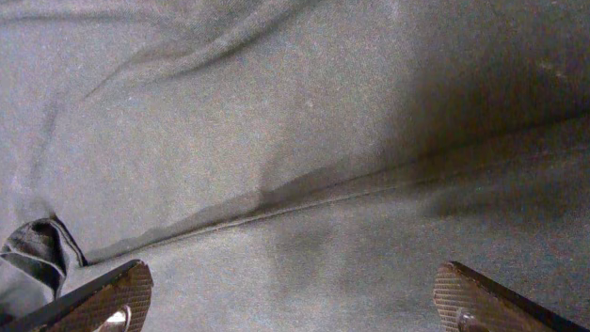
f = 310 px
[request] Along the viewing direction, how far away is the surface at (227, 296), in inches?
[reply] around 7.5 in
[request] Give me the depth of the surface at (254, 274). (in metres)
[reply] around 0.174 m
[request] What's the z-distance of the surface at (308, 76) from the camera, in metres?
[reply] around 0.125 m
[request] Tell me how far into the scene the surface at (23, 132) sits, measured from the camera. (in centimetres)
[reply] around 24.2 cm
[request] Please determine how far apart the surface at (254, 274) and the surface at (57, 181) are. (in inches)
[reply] around 7.4 in
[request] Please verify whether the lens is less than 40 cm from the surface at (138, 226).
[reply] yes
